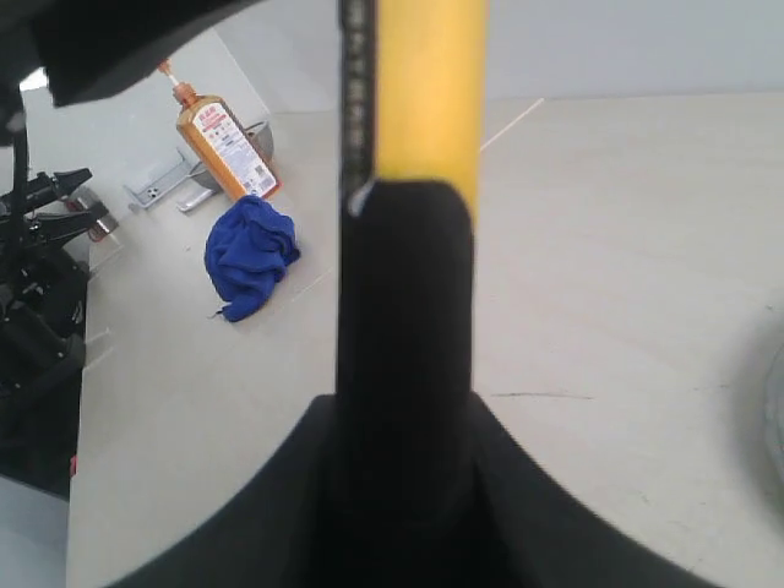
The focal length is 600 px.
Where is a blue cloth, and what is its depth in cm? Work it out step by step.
Position in the image: (251, 241)
Edge pixels: (218, 292), (277, 213)
Span in pixels = √((277 - 218)² + (292 - 213)²) = 99 px
Physical span ≈ 13.2 cm
Depth = focal length × physical span / span in pixels = 600 × 13.2 / 99 = 80.0 cm
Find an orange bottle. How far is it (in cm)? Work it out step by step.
Position in the image: (208, 125)
Edge pixels: (191, 147), (234, 116)
Span in pixels = √((234 - 191)² + (147 - 116)²) = 53 px
Physical span ≈ 9.5 cm
Depth = focal length × physical span / span in pixels = 600 × 9.5 / 53 = 107.5 cm
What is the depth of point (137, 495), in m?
0.54
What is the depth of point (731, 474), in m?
0.28
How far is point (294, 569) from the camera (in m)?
0.06
